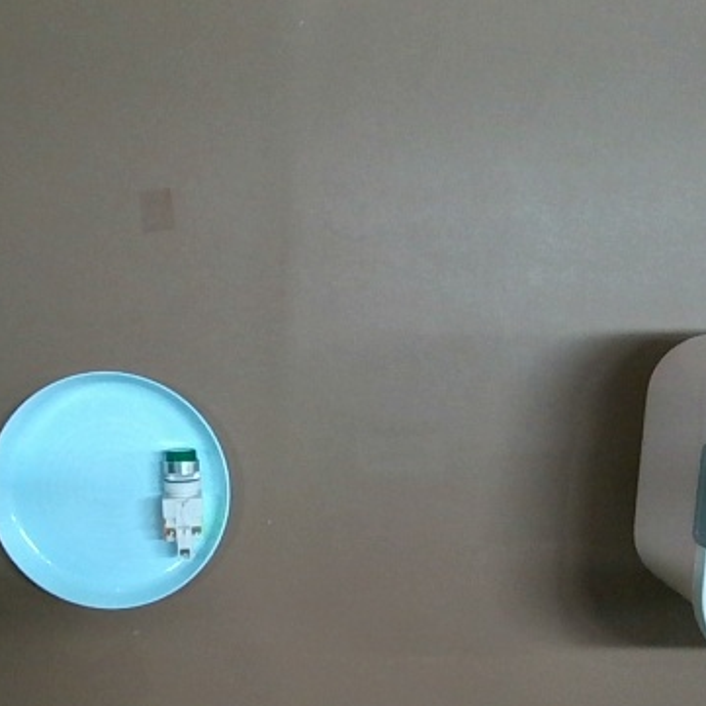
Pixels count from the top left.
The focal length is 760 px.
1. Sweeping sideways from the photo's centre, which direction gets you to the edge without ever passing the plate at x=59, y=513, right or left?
right
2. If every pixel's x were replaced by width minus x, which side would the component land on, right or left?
right
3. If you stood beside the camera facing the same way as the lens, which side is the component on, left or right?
left
